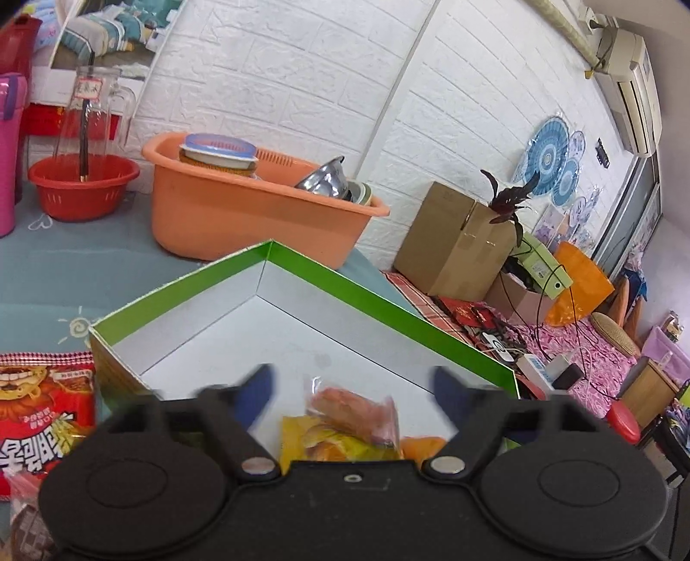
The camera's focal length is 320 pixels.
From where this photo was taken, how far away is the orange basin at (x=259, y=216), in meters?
0.338 meters

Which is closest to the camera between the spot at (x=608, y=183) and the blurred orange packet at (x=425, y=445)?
The blurred orange packet at (x=425, y=445)

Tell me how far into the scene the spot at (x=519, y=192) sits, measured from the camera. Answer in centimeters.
70.3 centimeters

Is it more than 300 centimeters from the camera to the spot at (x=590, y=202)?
No

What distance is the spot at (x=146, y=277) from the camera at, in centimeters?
29.3 centimeters

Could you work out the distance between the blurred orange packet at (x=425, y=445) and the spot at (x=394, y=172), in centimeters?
63.0 centimeters

